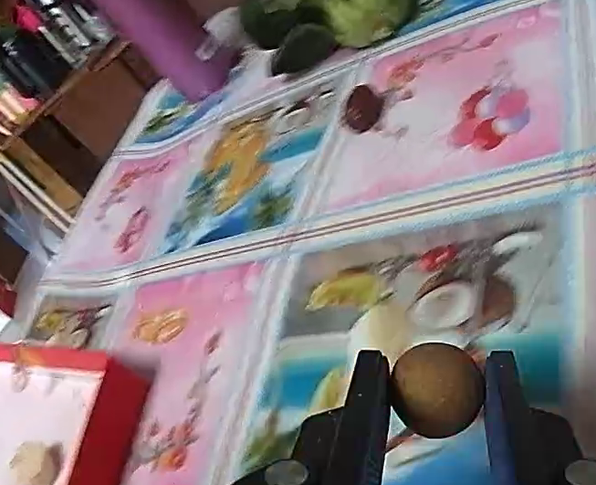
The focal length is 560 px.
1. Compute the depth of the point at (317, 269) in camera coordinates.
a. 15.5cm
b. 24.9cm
b
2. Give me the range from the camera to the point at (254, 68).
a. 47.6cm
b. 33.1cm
a
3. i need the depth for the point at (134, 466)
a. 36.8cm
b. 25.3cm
b
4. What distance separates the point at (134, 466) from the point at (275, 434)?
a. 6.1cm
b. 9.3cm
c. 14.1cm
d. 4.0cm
b
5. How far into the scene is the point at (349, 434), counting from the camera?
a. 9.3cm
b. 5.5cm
a
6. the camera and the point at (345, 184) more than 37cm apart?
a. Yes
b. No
b
